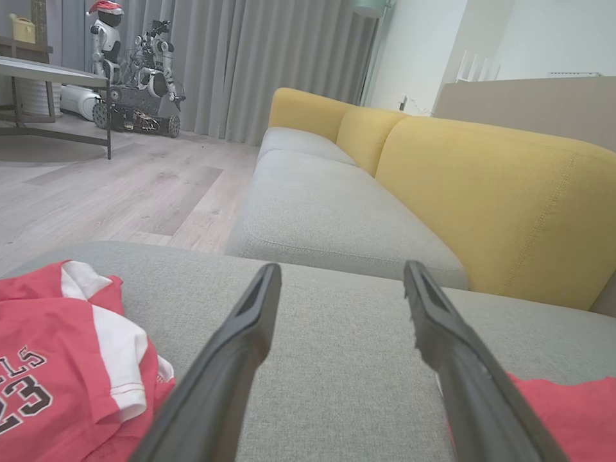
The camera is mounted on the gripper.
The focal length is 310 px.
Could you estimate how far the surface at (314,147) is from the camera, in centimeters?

196.5 centimeters

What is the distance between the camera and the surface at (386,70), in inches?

110.1 inches

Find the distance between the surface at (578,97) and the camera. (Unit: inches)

34.8 inches

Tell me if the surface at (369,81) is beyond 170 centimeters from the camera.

Yes

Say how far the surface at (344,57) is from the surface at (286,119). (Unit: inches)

47.7 inches

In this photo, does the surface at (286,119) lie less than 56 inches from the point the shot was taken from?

No

